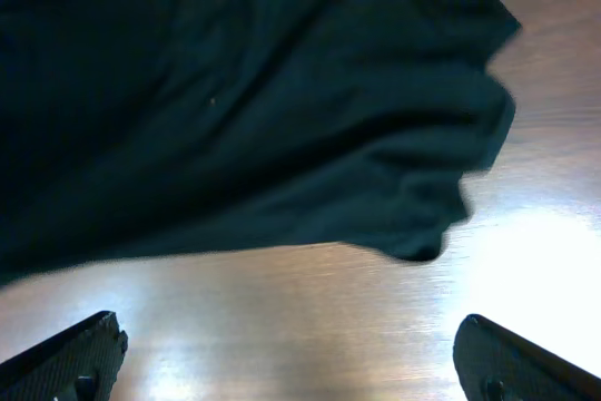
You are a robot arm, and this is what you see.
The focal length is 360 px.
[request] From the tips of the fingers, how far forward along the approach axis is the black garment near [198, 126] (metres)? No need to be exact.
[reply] Looks like 0.30 m.
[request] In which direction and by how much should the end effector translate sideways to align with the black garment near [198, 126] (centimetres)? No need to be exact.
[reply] It's 10 cm left.
